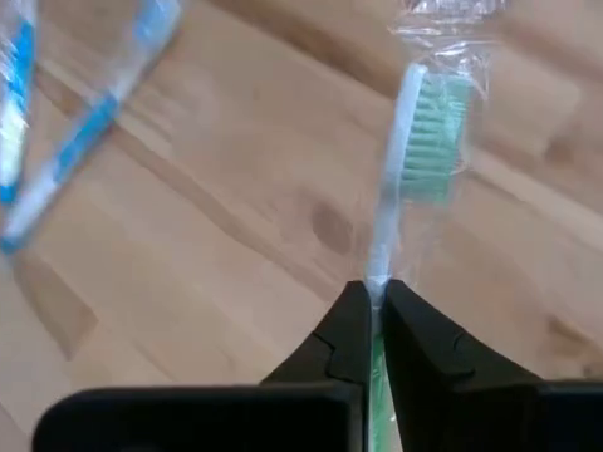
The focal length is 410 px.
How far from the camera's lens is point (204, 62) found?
232 mm

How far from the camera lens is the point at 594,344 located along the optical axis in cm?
14.5

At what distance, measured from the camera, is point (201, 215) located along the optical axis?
22.0 centimetres

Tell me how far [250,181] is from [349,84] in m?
0.069

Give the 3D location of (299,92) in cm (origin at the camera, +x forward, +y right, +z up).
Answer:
(20.7, -0.1, 6.8)

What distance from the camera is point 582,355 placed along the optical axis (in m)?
0.146

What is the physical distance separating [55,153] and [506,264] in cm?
26.4

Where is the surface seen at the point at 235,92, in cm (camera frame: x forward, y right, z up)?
(22.2, -3.5, 7.2)

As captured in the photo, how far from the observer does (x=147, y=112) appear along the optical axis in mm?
242

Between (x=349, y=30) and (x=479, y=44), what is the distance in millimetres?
63

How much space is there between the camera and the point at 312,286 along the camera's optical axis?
0.627 feet

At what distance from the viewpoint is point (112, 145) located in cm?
24.9

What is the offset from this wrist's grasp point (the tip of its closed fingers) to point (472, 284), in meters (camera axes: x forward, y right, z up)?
(0.057, 0.051, -0.006)

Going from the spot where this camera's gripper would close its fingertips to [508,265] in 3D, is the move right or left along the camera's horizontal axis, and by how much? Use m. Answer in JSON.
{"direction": "right", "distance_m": 0.064}

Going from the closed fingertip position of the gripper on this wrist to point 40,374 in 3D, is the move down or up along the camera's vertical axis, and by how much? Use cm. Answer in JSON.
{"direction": "down", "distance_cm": 6.7}

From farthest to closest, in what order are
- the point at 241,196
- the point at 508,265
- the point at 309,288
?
the point at 241,196, the point at 309,288, the point at 508,265

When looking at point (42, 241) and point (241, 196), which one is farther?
point (42, 241)

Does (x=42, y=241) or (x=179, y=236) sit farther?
(x=42, y=241)

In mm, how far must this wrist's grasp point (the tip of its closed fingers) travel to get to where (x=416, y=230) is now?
77

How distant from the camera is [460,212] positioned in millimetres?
170

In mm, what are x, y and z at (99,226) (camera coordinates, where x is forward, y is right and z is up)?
(244, -115, 0)

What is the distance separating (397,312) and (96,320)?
0.677 feet

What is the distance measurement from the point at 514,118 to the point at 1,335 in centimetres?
30.9

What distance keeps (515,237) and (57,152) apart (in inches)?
10.42

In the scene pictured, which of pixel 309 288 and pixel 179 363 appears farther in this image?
pixel 179 363

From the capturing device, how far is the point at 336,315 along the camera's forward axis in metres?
0.082

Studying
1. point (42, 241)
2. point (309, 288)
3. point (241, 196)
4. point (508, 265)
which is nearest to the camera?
point (508, 265)
